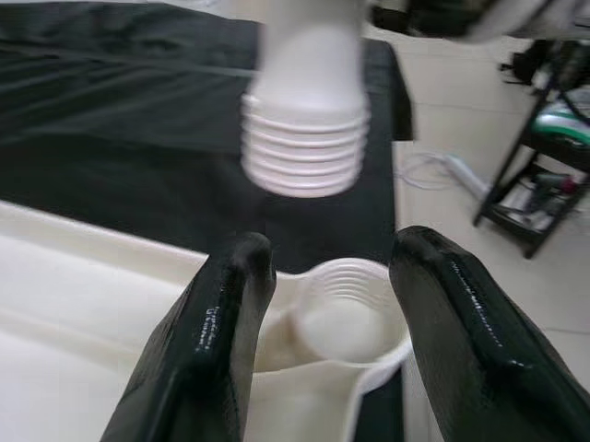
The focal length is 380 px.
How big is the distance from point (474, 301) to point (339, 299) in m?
0.134

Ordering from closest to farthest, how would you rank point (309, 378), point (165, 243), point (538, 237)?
1. point (309, 378)
2. point (165, 243)
3. point (538, 237)

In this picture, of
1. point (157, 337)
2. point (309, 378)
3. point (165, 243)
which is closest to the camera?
point (157, 337)

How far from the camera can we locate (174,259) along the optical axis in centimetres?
21.5

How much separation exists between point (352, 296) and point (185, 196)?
0.545 ft

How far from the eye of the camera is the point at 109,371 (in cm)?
18.4

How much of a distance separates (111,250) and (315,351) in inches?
5.25

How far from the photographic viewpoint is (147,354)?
6.5cm

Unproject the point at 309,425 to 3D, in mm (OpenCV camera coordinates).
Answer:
(5, 86, 157)

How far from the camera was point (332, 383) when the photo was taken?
0.165 metres

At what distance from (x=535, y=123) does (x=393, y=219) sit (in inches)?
34.66

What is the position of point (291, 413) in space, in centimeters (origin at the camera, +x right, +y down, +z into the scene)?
(-0.2, 8.3, 16.1)

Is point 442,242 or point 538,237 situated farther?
point 538,237

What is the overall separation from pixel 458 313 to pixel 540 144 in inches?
43.10

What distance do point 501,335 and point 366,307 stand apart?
0.441ft

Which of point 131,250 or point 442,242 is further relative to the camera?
point 131,250

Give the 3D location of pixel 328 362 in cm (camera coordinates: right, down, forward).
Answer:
(1.4, 6.3, 16.8)

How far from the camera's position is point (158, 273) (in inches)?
8.43

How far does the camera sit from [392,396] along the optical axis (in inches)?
6.91

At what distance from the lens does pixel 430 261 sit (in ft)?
0.258

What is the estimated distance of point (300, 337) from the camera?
0.606 ft

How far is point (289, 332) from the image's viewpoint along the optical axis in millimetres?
192

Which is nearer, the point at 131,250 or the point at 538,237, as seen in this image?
the point at 131,250
